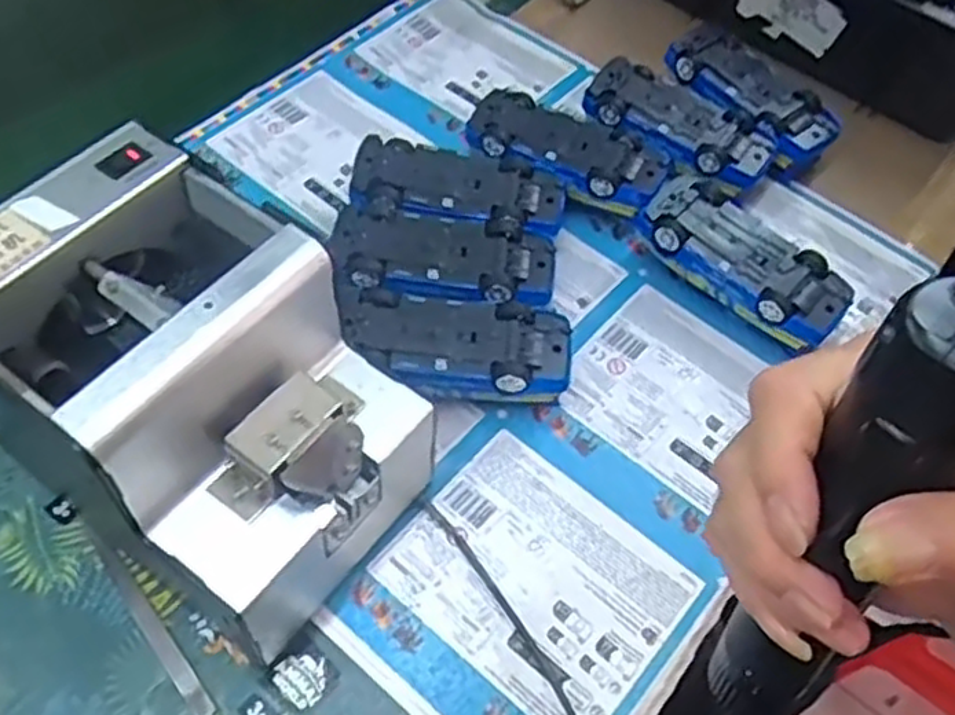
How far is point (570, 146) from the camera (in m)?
0.54
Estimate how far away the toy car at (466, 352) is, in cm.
47.2
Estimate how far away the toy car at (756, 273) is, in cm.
52.0
